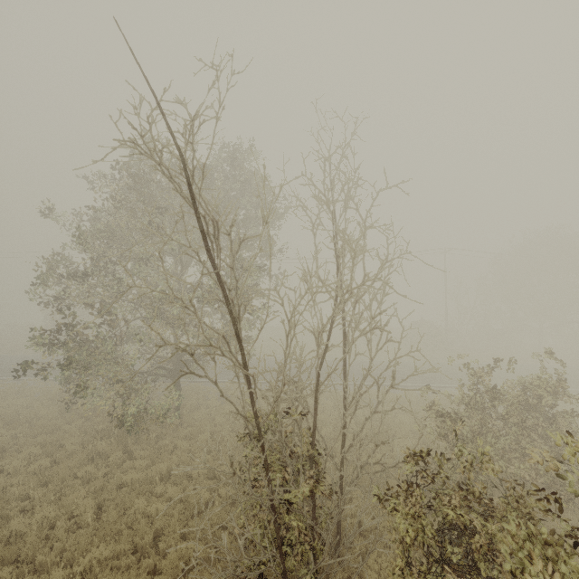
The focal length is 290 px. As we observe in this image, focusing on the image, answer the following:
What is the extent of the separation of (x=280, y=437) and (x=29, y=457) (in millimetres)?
12364

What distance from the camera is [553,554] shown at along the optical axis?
3.27 metres

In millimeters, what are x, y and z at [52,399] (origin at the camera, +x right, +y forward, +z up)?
(-14288, 17484, -6639)

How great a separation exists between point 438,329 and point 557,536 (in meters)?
32.1

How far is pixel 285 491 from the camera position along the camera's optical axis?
6.53 m

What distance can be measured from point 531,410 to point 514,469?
2048 millimetres

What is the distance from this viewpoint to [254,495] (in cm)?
486

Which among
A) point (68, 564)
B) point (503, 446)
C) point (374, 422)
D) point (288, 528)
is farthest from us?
point (374, 422)

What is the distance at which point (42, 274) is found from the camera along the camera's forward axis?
1068 cm

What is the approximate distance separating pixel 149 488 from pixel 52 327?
31357mm

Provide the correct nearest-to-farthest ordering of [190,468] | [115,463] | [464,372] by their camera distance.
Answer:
[190,468] < [115,463] < [464,372]

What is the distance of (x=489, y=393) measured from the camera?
10.0 meters

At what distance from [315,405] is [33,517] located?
953 centimetres

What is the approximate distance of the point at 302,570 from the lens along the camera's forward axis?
19.1 feet

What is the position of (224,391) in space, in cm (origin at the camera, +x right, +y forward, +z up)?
(-423, 1894, -666)

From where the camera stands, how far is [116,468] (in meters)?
10.8

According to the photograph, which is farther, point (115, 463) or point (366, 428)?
point (366, 428)

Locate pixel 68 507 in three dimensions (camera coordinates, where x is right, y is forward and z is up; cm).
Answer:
(-678, 887, -666)

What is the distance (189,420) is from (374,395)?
11194 mm

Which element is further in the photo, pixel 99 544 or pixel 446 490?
pixel 99 544

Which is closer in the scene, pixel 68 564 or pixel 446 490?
pixel 446 490
